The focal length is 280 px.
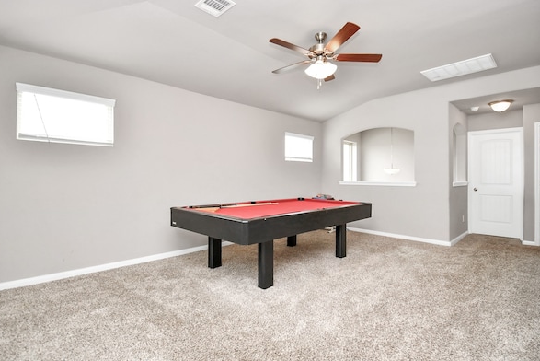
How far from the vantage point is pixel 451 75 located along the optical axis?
13.4 feet

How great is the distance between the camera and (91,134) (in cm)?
322

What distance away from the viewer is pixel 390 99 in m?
5.14

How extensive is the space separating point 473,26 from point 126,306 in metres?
4.20

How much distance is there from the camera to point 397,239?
4.90 metres

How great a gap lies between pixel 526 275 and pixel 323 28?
3.45 meters

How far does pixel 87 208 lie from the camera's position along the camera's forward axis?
3174 millimetres

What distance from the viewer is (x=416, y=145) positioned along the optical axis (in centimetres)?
491

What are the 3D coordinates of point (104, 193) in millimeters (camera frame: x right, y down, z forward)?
(-1949, 155, 3293)

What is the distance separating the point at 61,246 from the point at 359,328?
3.05 meters

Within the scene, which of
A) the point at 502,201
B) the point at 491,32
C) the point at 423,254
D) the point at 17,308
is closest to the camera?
the point at 17,308

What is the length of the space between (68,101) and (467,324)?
14.0ft

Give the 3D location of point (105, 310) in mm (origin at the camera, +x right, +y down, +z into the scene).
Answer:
(-1338, 1056, 2294)

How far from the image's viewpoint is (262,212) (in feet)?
10.1

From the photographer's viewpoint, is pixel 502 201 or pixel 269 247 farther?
pixel 502 201

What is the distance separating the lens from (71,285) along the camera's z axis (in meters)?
2.83

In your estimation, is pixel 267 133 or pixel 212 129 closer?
pixel 212 129

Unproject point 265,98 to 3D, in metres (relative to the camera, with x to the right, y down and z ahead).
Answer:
(-0.08, -1.36, 4.69)

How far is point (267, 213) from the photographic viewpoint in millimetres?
2988

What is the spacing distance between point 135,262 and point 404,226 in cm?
432

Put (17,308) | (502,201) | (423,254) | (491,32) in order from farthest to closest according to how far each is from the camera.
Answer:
(502,201) → (423,254) → (491,32) → (17,308)

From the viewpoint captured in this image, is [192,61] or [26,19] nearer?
[26,19]

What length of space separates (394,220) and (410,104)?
206cm
